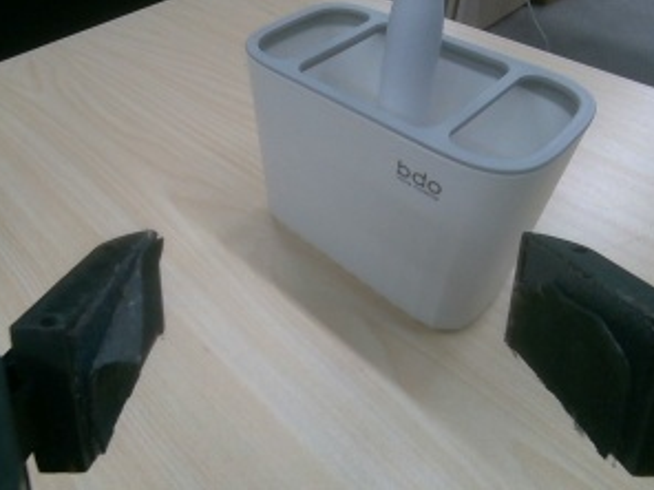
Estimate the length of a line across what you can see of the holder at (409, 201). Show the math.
Physical size ≈ 13.3 cm
Opposite edges: (307, 242), (480, 48)
Size in the image = sqrt((480 - 307)^2 + (242 - 48)^2) = 260 px
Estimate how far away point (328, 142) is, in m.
0.212
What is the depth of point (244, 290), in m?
0.270
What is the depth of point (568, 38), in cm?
175.6
